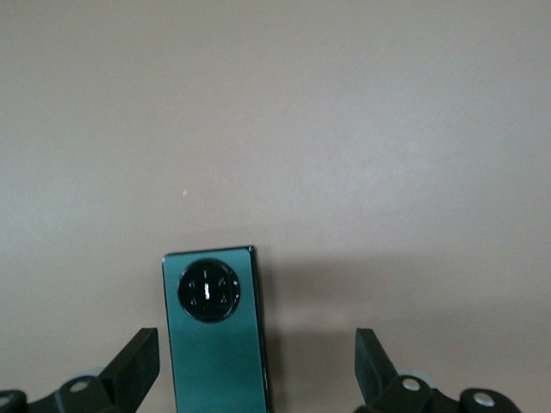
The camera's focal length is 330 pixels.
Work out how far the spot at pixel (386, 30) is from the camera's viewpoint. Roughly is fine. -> ~24cm
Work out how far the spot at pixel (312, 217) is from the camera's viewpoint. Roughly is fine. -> ~24cm
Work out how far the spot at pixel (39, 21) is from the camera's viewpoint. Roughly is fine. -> ~28cm
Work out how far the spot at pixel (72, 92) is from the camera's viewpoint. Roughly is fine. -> ~27cm
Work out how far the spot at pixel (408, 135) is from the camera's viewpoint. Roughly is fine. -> ~24cm
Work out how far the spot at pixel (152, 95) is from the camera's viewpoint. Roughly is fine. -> ~26cm
